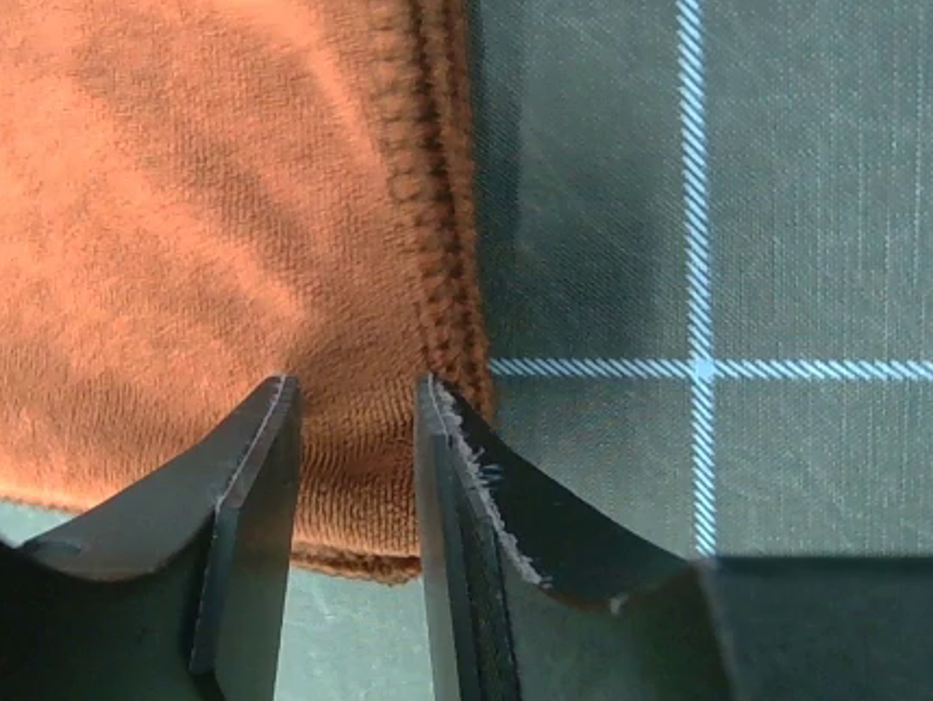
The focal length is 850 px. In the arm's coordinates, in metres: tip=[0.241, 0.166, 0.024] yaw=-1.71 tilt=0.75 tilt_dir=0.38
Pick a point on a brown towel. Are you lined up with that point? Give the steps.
Brown towel: at (70, 103)
Spot straight below the gripper: (362, 400)
Gap right in the picture ≈ -0.061 m
Gap up in the picture ≈ 0.051 m
Picture right, in the arm's axes = (cos(yaw), sin(yaw)) = (cos(-1.71), sin(-1.71)) = (-0.139, -0.990)
Picture up, in the arm's axes = (-sin(yaw), cos(yaw)) = (0.990, -0.139)
Move = gap right × picture right + gap up × picture up = -0.061 × (-0.139, -0.990) + 0.051 × (0.990, -0.139) = (0.059, 0.053) m
Goal = tip + move = (0.241, 0.166) + (0.059, 0.053) = (0.300, 0.219) m
Distance to move = √(0.059² + 0.053²) = 0.079 m
Lined up (within 0.02 m)? 0.079 ≥ 0.02, so no
